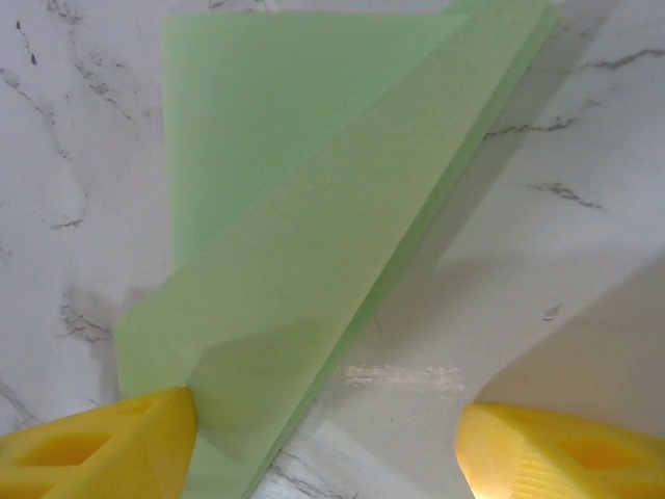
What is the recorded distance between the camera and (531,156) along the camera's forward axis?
7.1 centimetres

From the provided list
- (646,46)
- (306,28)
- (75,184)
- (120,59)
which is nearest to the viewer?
(646,46)

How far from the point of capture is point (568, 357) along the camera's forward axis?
77 millimetres

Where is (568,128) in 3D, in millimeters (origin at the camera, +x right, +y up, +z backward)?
(39, 21, -67)

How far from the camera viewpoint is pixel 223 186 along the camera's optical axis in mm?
99

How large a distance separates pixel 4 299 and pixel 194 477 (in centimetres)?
11.9

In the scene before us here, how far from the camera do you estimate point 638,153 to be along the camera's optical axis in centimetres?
6.4

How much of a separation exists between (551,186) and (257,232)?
5.8 centimetres

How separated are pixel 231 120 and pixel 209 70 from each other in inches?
0.49

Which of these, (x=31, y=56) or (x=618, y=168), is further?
(x=31, y=56)

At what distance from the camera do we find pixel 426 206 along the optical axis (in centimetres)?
8.1

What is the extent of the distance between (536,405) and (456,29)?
0.239 feet

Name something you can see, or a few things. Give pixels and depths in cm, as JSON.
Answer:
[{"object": "marble table", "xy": [582, 156], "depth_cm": 6.8}]

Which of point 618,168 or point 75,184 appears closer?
point 618,168

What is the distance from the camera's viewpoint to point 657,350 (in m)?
0.070

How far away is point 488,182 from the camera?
75 millimetres

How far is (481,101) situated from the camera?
70 millimetres

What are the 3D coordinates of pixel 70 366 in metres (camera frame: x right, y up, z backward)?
(-0.103, -0.044, -0.159)
